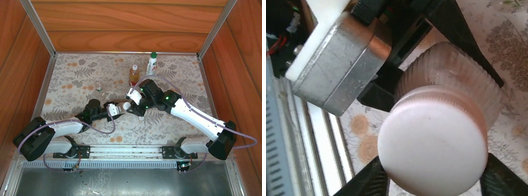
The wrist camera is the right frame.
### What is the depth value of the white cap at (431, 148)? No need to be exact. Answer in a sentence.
Its depth is about 8 cm.

